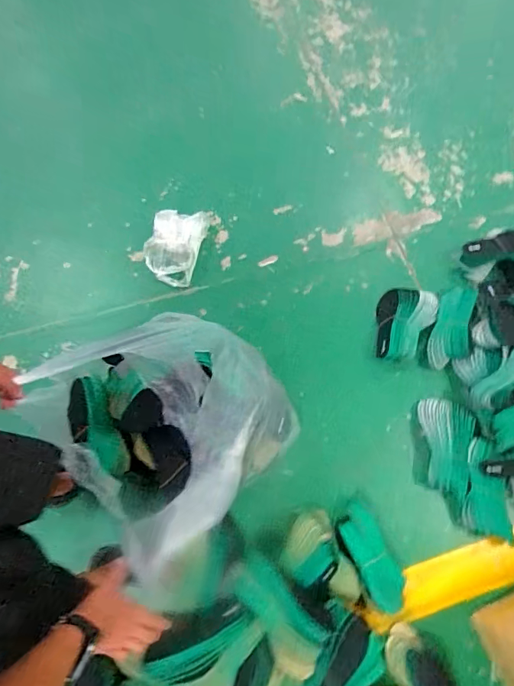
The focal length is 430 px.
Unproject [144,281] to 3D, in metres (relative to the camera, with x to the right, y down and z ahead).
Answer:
(-0.412, -0.225, 1.582)

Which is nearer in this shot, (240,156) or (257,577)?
(257,577)

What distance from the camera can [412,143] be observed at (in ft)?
5.915

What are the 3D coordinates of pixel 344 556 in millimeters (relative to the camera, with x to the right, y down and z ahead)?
(257, 629, 1251)

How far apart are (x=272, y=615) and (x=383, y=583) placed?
36.0 centimetres

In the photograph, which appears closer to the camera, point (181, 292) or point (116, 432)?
point (116, 432)

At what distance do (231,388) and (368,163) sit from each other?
4.186ft

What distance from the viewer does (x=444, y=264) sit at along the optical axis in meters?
1.598

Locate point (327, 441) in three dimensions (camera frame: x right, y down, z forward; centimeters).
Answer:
(22.5, 31.7, 136.7)

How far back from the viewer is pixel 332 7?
7.422 feet

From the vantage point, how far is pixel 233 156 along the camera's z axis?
76.60 inches

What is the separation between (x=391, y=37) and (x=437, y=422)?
6.698 ft

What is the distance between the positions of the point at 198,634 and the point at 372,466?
2.227 feet

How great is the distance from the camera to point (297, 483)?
51.50 inches

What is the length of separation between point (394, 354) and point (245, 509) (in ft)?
2.334

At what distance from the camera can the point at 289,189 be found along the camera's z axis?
1.768 m

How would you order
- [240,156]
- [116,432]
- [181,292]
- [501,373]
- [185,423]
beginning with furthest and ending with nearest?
1. [240,156]
2. [181,292]
3. [501,373]
4. [116,432]
5. [185,423]

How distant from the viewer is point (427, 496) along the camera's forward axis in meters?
1.306

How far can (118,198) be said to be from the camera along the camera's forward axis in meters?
1.851

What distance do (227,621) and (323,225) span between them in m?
1.350

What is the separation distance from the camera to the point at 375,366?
1.456m

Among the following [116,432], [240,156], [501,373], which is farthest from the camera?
[240,156]

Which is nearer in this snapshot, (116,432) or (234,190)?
(116,432)
